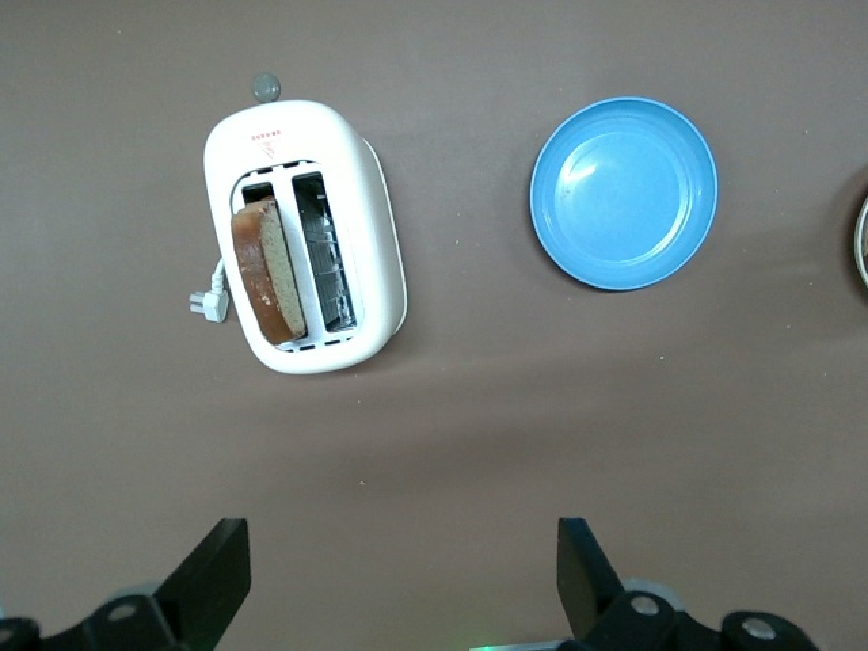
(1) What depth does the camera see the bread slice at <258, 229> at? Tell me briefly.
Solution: Approximately 36.3 cm.
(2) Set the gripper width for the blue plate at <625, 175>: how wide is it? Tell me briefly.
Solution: About 19.7 cm across.
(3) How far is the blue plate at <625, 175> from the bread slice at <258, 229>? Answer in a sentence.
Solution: That's roughly 39.5 cm.
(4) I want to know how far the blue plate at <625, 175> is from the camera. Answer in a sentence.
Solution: It's about 56.3 cm away.
